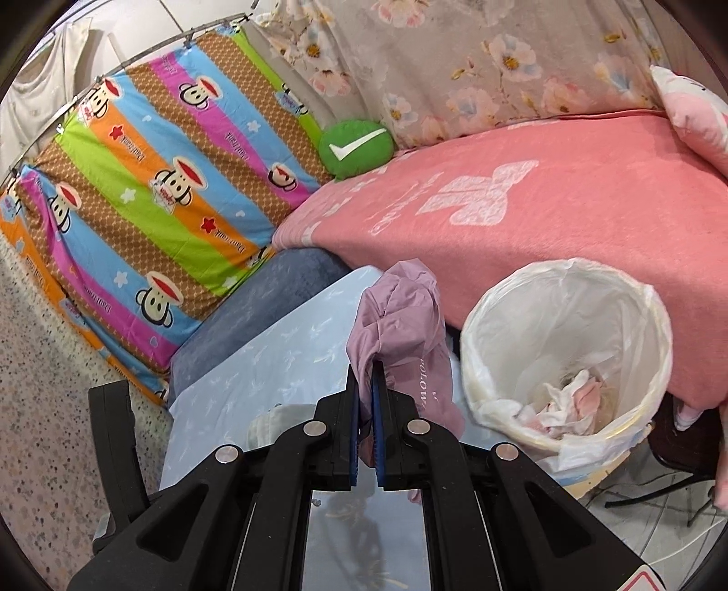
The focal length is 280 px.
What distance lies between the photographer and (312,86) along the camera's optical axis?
3.312 feet

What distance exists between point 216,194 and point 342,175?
23.50 inches

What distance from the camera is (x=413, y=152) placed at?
1.074 m

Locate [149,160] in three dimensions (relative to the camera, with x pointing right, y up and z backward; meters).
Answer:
(-0.817, 0.549, -0.720)

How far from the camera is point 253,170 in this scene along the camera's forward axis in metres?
1.024

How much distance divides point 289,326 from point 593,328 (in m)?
0.579

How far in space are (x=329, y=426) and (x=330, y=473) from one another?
1.6 cm

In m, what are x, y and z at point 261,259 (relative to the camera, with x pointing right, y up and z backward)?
(-0.456, 0.204, -1.162)

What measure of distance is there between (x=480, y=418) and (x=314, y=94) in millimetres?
1429

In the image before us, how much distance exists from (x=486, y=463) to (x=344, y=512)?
25.4 cm

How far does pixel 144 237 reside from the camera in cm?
78.5

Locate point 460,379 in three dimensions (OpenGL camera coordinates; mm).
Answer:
(106, -83, -298)

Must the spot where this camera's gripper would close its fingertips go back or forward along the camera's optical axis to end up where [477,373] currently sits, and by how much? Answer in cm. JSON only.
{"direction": "forward", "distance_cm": 14.2}

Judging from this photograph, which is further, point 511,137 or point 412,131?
point 412,131

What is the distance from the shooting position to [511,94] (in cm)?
63.7

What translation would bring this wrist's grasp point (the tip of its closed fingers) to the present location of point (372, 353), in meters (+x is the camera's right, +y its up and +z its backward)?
(0.001, 0.017, 0.015)

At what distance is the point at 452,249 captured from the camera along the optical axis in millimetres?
454

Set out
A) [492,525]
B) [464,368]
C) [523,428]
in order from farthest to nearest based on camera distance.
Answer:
[464,368] → [523,428] → [492,525]

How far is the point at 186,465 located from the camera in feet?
1.391

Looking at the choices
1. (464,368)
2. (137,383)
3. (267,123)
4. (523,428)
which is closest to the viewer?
(523,428)

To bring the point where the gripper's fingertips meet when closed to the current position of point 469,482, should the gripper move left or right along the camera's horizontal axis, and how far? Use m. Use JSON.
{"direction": "right", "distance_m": 0.023}

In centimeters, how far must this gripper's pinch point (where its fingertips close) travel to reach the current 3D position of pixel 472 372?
18.6

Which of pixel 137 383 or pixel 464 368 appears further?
pixel 137 383

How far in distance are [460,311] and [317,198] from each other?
0.889 m

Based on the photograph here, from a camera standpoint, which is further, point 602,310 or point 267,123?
point 267,123

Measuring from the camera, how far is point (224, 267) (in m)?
1.042

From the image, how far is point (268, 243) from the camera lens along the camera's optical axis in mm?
1177
